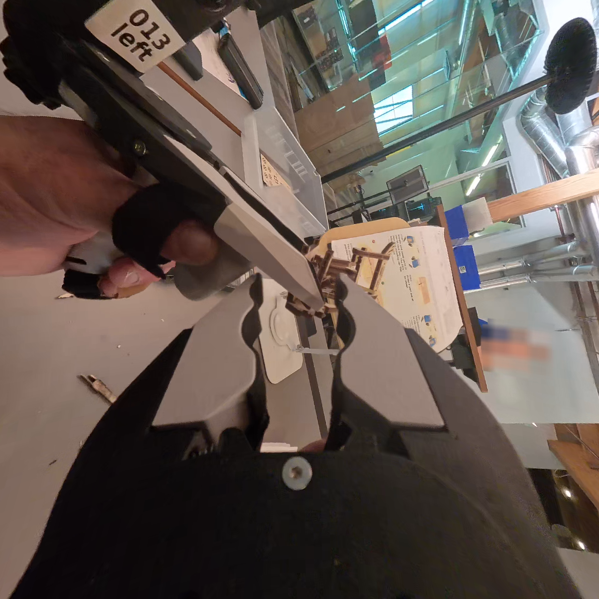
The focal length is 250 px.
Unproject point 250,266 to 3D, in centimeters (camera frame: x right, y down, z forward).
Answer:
(-2.4, -1.6, 12.4)

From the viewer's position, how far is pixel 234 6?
0.129m

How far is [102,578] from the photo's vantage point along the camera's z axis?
0.038 meters

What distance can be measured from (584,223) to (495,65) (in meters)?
2.701

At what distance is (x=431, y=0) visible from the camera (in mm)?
4052

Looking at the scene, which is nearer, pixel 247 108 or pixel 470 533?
pixel 470 533

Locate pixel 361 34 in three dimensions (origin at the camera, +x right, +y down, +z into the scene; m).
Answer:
(1.055, -4.520, 4.281)

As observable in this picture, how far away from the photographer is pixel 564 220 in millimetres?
3045

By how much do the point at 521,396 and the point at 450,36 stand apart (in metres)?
5.814

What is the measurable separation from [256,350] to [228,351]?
16.59 inches

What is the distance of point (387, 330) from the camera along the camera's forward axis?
0.092m

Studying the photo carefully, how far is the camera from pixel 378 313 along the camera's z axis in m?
0.101

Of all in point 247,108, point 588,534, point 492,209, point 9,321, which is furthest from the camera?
point 588,534

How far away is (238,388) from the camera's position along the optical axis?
0.230ft

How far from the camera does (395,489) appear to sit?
0.047 meters

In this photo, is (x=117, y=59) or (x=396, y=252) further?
(x=396, y=252)

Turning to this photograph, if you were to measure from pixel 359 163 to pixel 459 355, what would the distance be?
4.863 feet
